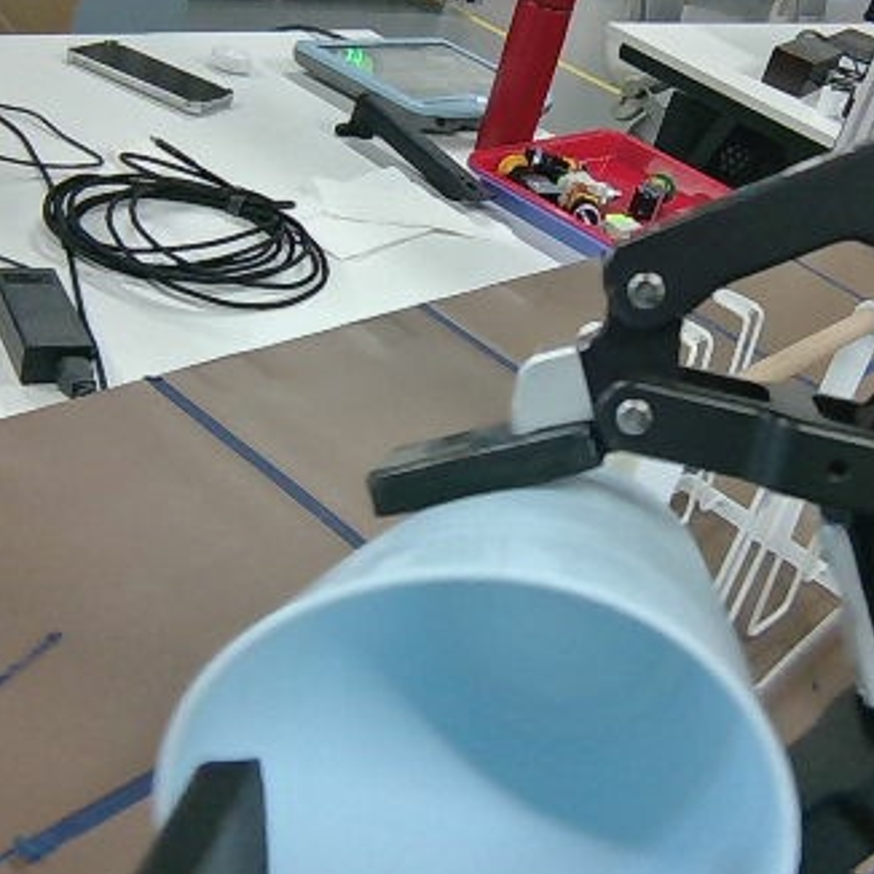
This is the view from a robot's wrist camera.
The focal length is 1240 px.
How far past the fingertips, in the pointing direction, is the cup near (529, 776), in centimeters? 2.8 centimeters
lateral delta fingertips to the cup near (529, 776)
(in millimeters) 18 millimeters to the left
